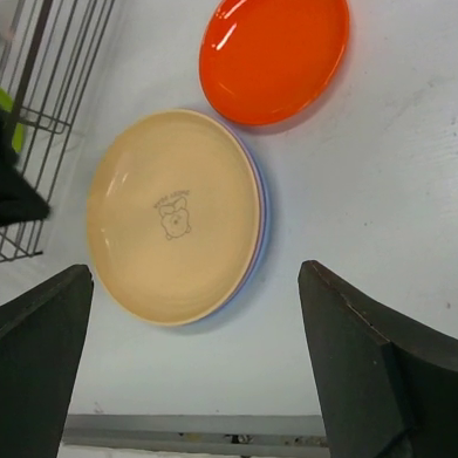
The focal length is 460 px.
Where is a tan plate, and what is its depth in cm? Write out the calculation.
Location: (173, 207)
Edge pixels: (173, 110), (173, 325)
Apparent span = 325 − 110 = 215 px
Real span ≈ 19.8 cm
Distance = focal length × real span ÷ apparent span = 460 × 19.8 ÷ 215 = 42.4 cm
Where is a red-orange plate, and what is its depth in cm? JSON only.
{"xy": [277, 33], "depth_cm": 41.9}
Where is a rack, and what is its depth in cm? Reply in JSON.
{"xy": [63, 0], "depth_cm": 61.3}
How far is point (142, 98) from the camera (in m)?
0.52
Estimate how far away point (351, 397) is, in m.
0.09
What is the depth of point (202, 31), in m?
0.48
